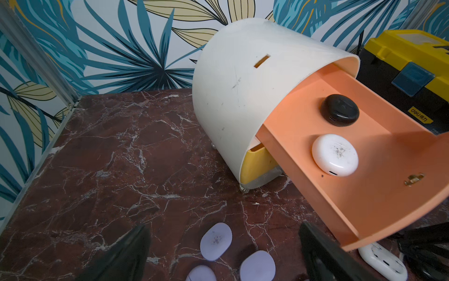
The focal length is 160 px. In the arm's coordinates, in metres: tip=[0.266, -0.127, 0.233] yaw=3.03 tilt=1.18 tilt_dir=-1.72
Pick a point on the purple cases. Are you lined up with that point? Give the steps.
Purple cases: pixel (216, 241)
Going straight down, the gripper lands at: (212, 264)
Gap right in the picture ≈ 0.003 m
Gap up in the picture ≈ 0.028 m
Picture right, in the arm's axes = (cos(yaw), sin(yaw)) = (cos(3.03), sin(3.03)) = (-0.994, 0.111)
Picture up, in the arm's axes = (-sin(yaw), cos(yaw)) = (-0.111, -0.994)
Move = gap right × picture right + gap up × picture up = 0.003 × (-0.994, 0.111) + 0.028 × (-0.111, -0.994) = (-0.006, -0.027) m
Goal = tip + move = (0.266, -0.127) + (-0.006, -0.027) = (0.260, -0.154) m
Distance to move = √((-0.006)² + (-0.027)²) = 0.028 m
Lined up (within 0.02 m)? 0.028 ≥ 0.02, so no
